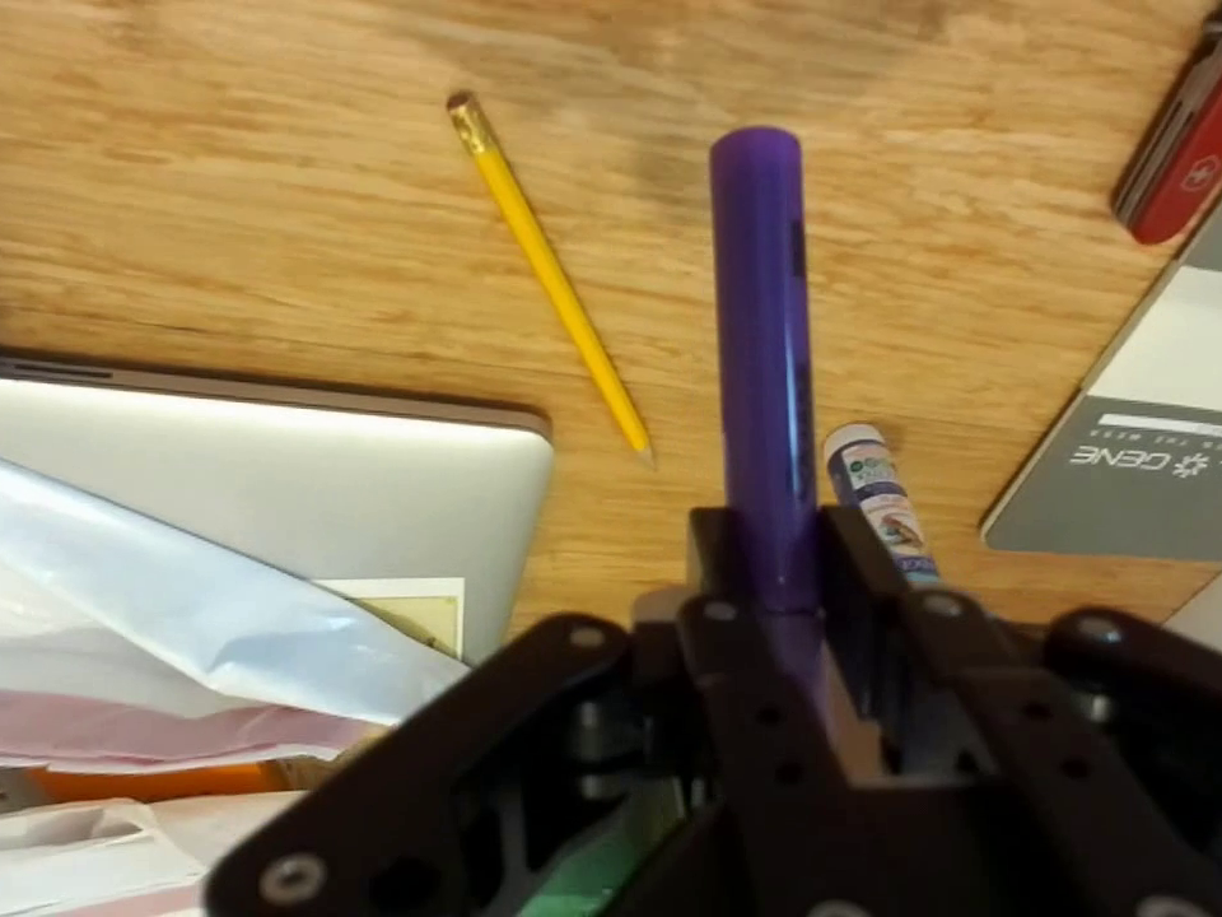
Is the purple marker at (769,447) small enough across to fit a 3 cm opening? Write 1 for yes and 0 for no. 1
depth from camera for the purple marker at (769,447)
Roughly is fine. 17 cm.
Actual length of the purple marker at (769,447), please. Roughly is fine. 9 cm.
